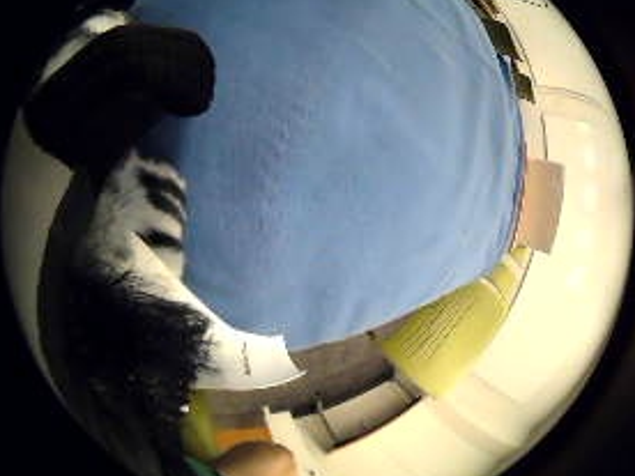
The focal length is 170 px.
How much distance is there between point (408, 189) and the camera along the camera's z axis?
7.7cm

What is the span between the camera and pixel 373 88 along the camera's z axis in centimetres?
5.4

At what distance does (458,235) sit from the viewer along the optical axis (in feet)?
0.382

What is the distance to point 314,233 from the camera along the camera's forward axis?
0.065 m

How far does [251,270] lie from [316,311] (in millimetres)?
40

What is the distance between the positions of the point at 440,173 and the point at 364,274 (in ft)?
0.239

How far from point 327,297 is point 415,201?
0.215 feet

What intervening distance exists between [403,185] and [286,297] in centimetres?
7.4

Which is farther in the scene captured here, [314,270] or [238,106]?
[314,270]

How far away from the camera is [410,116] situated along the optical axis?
2.54 inches

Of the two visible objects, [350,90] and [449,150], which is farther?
[449,150]

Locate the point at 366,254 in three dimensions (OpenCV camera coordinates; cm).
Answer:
(2.3, 0.8, 7.9)

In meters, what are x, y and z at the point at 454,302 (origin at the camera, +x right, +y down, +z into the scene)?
(0.569, 0.267, 0.574)

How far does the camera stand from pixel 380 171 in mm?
68

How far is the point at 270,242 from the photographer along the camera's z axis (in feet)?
0.197

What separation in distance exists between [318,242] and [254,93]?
0.057 meters

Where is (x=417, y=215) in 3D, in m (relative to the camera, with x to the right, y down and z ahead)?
(0.054, -0.012, 0.085)

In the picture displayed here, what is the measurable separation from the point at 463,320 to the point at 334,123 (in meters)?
0.810

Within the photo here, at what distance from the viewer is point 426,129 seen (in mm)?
70

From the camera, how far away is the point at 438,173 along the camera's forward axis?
0.270ft

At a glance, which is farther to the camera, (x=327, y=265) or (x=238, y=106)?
(x=327, y=265)
